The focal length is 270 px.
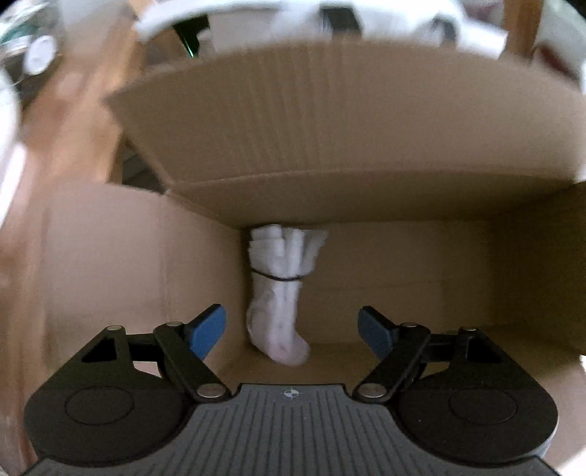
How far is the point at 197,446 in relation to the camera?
3.8 centimetres

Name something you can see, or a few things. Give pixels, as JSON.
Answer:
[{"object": "thin black band", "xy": [278, 279]}, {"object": "open cardboard box", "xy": [366, 146]}]

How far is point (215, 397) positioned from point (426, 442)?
0.148 ft

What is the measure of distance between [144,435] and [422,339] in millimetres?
83

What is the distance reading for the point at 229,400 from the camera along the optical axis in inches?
2.05

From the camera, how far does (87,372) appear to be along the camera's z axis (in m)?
0.050

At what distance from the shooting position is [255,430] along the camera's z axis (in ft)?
0.142

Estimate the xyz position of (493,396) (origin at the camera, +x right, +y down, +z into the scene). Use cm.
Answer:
(4.7, 3.5, 4.3)

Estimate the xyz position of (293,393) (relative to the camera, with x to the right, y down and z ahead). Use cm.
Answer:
(0.1, 3.3, 5.6)

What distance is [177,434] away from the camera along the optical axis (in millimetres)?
40

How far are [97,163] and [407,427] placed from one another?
323mm

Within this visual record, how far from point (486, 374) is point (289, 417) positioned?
51 mm

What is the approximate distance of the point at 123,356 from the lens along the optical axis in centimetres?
6.3

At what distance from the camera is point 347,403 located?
1.99 inches

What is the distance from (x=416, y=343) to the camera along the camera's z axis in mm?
77
